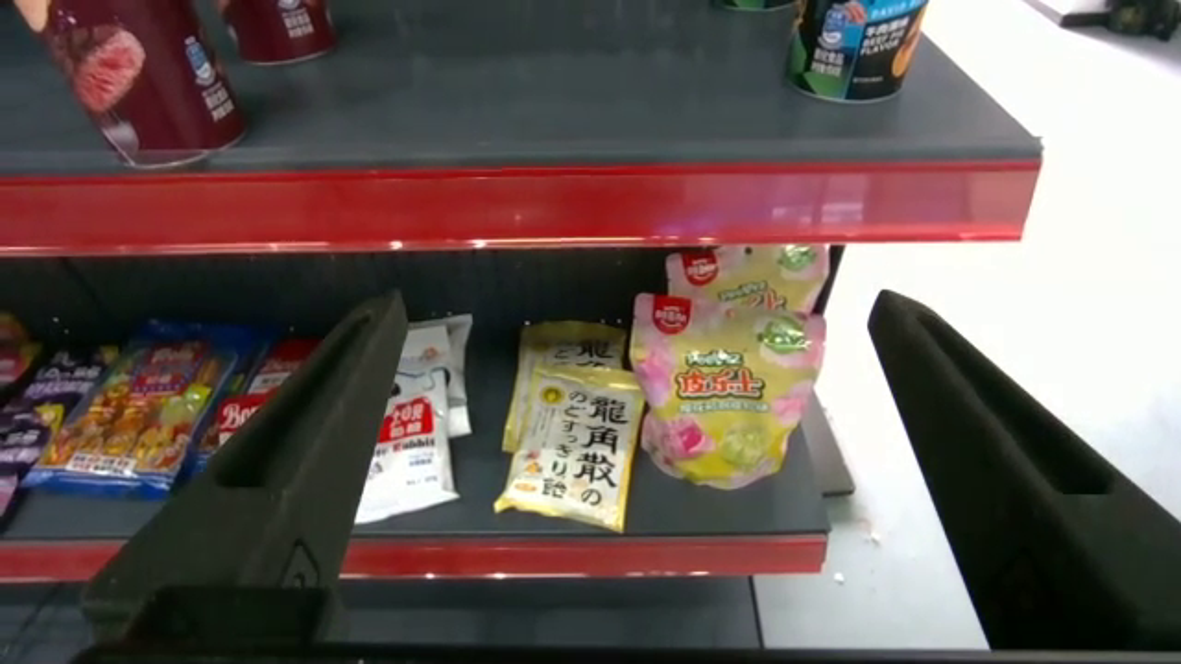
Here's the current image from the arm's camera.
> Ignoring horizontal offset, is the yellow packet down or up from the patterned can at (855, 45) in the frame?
Down
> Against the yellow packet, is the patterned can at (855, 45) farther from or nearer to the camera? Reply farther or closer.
Closer
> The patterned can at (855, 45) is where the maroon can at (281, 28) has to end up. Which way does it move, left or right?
Right
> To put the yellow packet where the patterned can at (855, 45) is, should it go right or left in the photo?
Right
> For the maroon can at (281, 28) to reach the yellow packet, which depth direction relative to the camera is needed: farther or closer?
Farther
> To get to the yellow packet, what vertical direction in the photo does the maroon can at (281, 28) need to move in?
Down
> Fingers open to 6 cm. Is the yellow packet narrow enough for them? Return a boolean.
False
